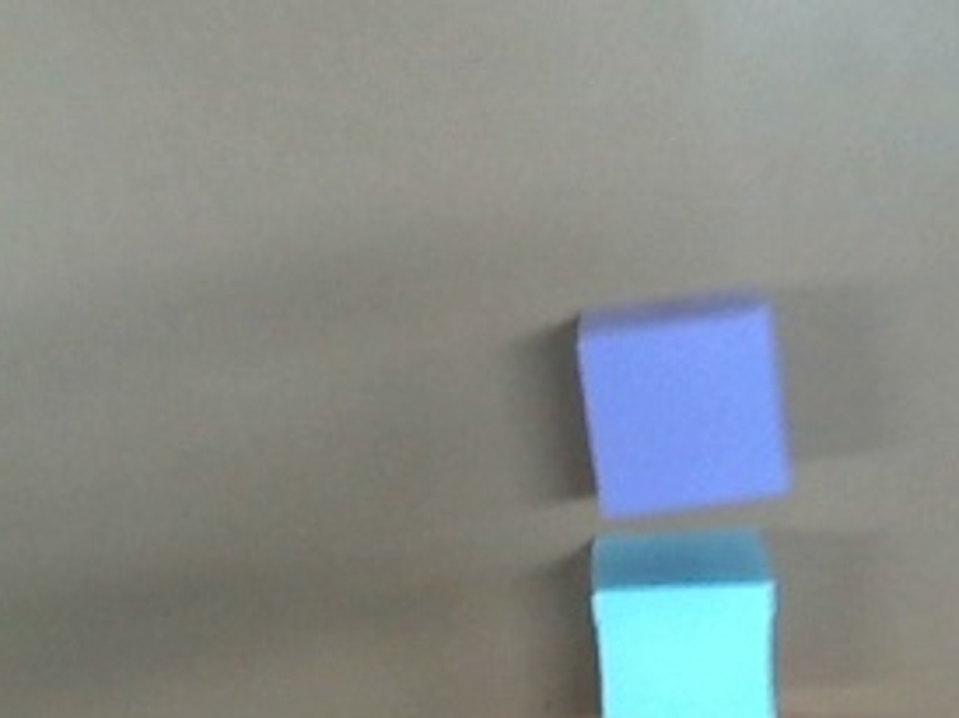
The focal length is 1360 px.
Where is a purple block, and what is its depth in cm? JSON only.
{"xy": [684, 401], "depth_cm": 42.8}
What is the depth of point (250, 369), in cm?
48.7
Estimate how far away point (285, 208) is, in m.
0.47
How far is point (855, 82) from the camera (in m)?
0.46
